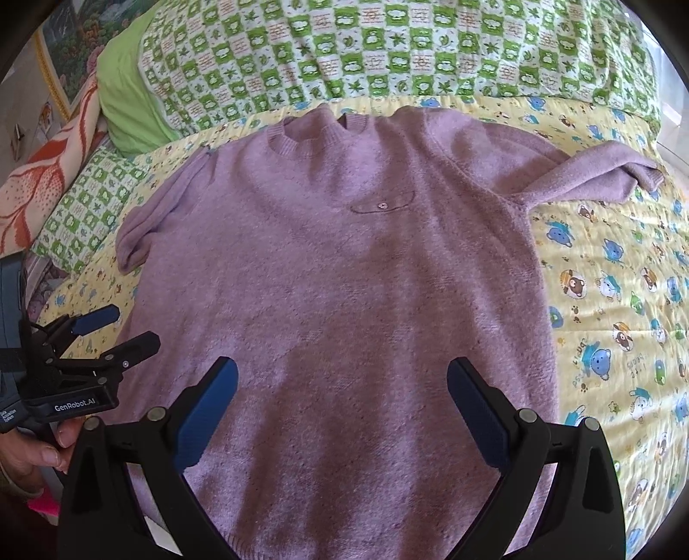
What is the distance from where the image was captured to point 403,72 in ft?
1.29

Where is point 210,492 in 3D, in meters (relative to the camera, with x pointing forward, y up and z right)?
(0.154, -0.177, -0.113)

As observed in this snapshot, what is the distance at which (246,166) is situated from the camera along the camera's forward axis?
37.5cm

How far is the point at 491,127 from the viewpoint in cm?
29.6

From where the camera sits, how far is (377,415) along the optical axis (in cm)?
16.8

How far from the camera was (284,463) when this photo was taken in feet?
0.54

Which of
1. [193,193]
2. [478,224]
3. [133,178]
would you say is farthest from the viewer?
[133,178]

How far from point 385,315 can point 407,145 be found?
0.24 m

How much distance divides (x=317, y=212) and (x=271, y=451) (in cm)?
24.3

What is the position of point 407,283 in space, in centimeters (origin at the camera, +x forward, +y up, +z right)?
(22.9, 0.1, 5.7)

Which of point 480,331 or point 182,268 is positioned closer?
point 480,331

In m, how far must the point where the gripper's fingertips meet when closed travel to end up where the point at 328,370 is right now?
0.08

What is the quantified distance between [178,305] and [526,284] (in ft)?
1.17

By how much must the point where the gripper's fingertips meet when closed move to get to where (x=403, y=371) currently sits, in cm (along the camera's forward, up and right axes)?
(5.4, -2.7, 4.3)

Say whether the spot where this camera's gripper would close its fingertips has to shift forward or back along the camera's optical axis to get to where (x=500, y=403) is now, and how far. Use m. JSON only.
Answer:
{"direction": "back", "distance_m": 0.059}

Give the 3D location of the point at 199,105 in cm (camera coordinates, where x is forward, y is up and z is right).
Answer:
(49.0, 45.9, -36.6)

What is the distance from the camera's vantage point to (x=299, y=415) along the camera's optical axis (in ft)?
0.60

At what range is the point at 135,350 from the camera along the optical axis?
5.33 inches

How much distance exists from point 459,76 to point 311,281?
507 mm

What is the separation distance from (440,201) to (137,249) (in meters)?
0.48

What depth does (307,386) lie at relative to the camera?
195 mm

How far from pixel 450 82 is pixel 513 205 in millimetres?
362

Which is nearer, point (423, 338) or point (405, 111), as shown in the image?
point (423, 338)

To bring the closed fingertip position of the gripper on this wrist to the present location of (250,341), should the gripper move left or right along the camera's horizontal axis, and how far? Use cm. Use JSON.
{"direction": "left", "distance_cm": 8.4}

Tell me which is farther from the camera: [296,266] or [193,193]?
[193,193]

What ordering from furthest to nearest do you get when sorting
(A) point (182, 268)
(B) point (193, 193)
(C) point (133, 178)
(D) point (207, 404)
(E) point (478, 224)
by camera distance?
1. (C) point (133, 178)
2. (B) point (193, 193)
3. (A) point (182, 268)
4. (E) point (478, 224)
5. (D) point (207, 404)

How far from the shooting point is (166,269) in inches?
12.27
